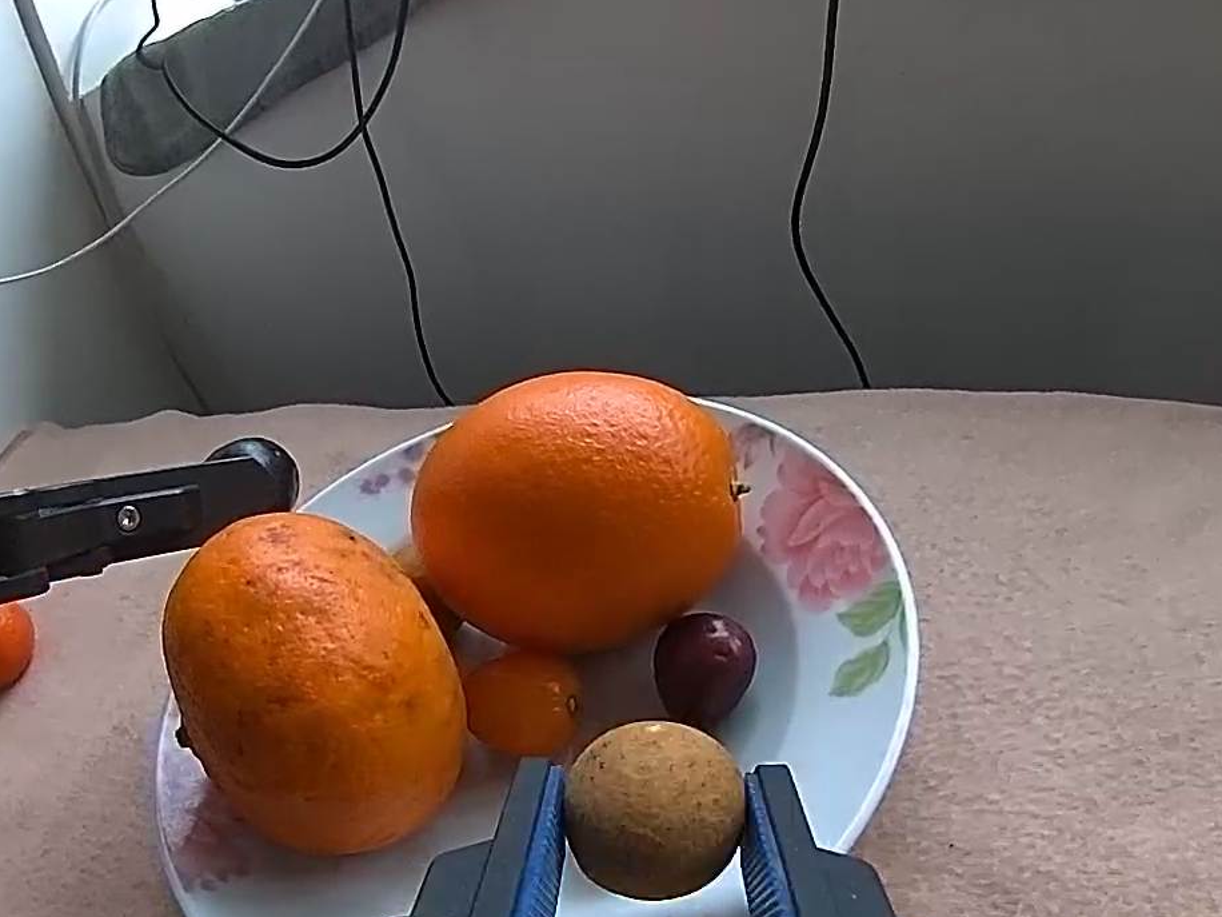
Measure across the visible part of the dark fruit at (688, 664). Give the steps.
True span ≈ 2.1 cm
Endpoints: (654, 655), (750, 682)
Apparent span = sqrt((750 - 654)^2 + (682 - 655)^2) = 100 px
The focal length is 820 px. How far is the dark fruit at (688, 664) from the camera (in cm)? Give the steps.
Distance from the camera = focal length * true span / apparent span = 820 * 2.1 / 100 = 17.2 cm
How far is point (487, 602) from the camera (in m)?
0.17
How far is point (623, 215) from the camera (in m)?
0.37
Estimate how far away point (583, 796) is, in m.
0.11
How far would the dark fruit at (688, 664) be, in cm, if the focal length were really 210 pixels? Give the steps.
Distance from the camera = focal length * true span / apparent span = 210 * 2.1 / 100 = 4.4 cm
